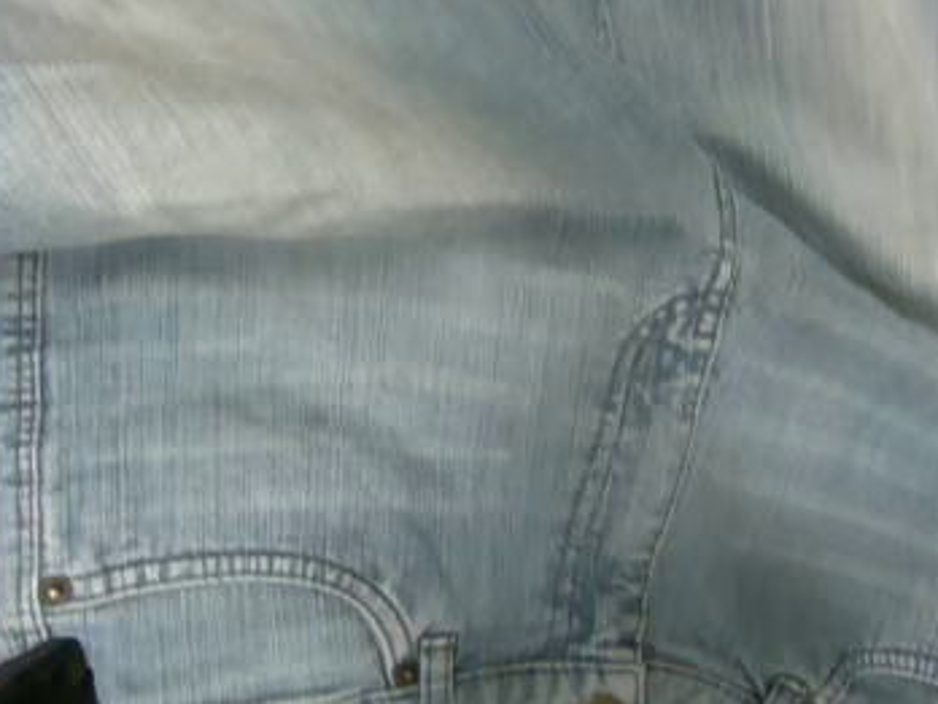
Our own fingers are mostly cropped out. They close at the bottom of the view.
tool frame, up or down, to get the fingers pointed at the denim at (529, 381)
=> down
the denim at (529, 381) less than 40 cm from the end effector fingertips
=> yes
